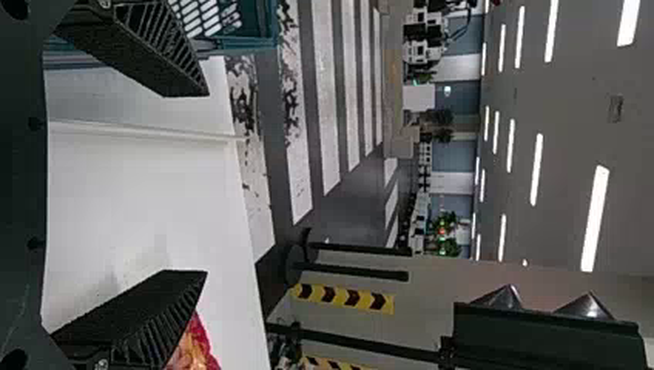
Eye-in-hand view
Of the two, point (273,284) and point (477,37), which is closest to the camera?
Answer: point (273,284)
Of the two, point (455,156) and point (608,34), which is closest to the camera?
Answer: point (608,34)
Of the two, point (179,233) and point (406,40), which is closest to the camera?
Answer: point (179,233)
